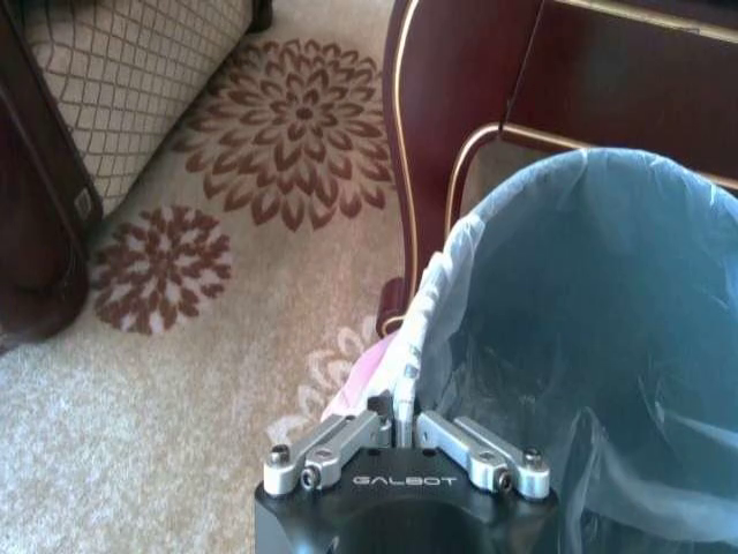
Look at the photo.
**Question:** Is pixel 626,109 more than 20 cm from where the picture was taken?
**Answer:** yes

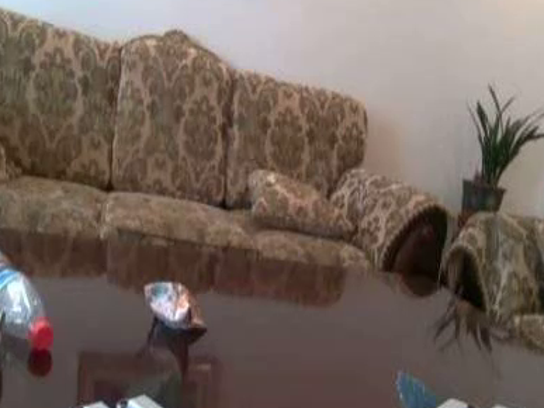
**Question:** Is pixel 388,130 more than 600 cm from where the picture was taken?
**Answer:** no

